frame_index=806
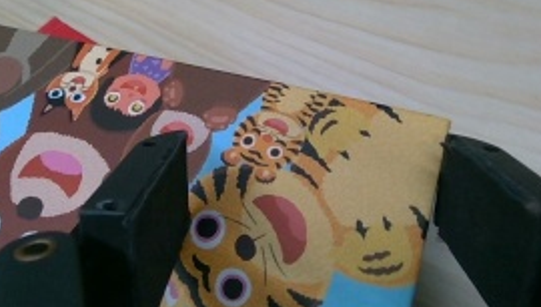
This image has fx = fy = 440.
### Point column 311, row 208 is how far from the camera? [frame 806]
Point column 311, row 208 sits 0.090 m from the camera.

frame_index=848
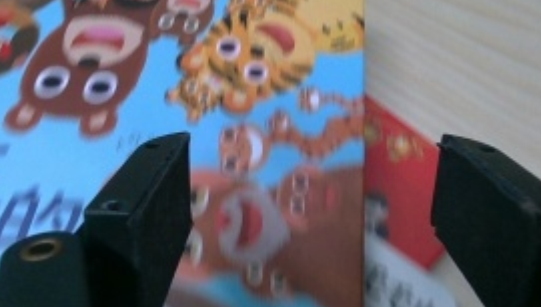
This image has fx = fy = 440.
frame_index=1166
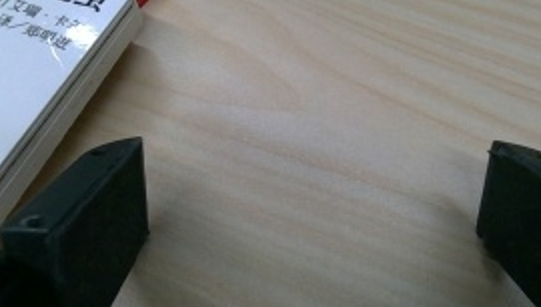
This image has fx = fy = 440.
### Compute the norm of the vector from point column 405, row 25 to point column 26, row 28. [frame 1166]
From point column 405, row 25 to point column 26, row 28 it is 0.104 m.

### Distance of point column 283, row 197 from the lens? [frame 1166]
The picture puts point column 283, row 197 at a depth of 0.106 m.

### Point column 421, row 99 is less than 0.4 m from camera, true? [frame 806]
Yes

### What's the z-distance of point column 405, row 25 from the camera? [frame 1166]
Point column 405, row 25 lies at roughly 0.131 m from the camera.

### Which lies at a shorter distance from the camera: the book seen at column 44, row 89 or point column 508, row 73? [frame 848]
Looking at the book seen at column 44, row 89 and point column 508, row 73, what sits nearer the lens is the book seen at column 44, row 89.

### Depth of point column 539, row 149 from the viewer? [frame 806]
Measured from the camera, point column 539, row 149 is 0.134 m away.

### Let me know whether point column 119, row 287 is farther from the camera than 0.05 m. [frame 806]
Yes

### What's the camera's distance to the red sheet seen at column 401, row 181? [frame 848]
Relative to the camera, the red sheet seen at column 401, row 181 sits at a depth of 0.153 m.

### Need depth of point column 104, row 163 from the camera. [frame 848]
The picture puts point column 104, row 163 at a depth of 0.136 m.

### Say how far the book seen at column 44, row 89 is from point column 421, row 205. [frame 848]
Going straight from the book seen at column 44, row 89 to point column 421, row 205 covers 0.136 m.

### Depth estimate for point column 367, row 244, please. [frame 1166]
Measured from the camera, point column 367, row 244 is 0.101 m away.

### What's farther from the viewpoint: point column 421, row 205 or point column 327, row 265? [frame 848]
Depth comparison of point column 421, row 205 and point column 327, row 265: the farther is point column 421, row 205.

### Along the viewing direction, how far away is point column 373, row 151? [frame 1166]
The distance from the camera to point column 373, row 151 is 0.112 m.

